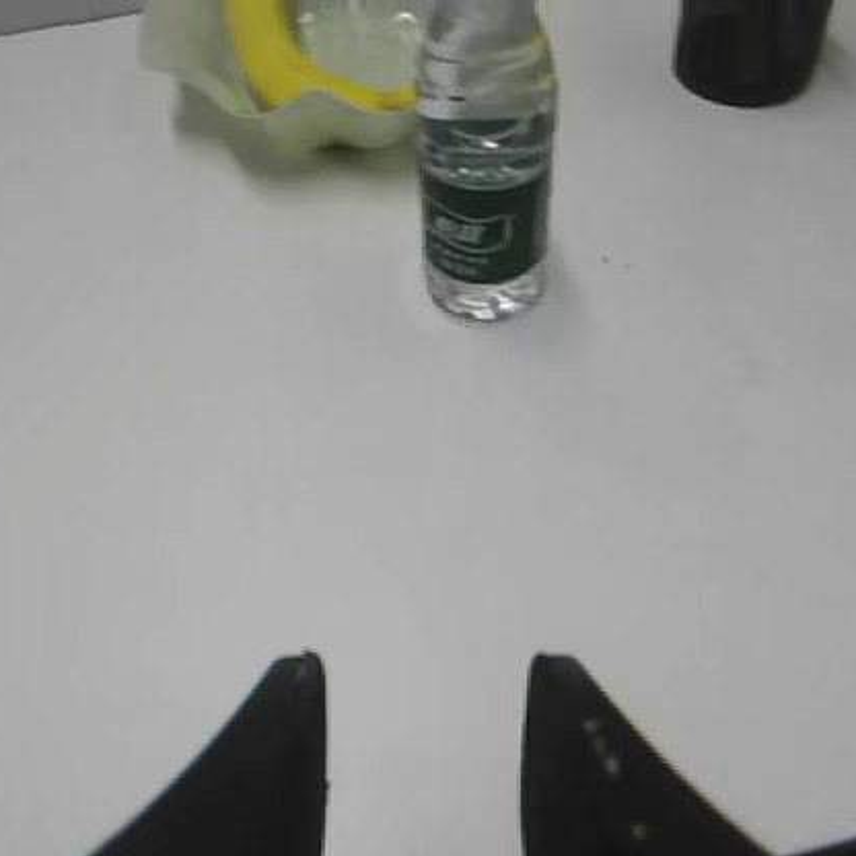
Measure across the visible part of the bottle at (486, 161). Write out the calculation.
True size: about 5.5 cm
Endpoints: (416, 161), (552, 161)
Size in pixels = 552 - 416 = 136 px
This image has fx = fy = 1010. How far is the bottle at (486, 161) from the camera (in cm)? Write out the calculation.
Depth = focal length * true size / size in pixels = 1010 * 5.5 / 136 = 40.8 cm
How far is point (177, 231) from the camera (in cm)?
52.0
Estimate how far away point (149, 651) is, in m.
0.378
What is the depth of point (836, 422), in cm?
42.8
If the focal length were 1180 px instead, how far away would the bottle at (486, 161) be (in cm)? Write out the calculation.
Depth = focal length * true size / size in pixels = 1180 * 5.5 / 136 = 47.7 cm
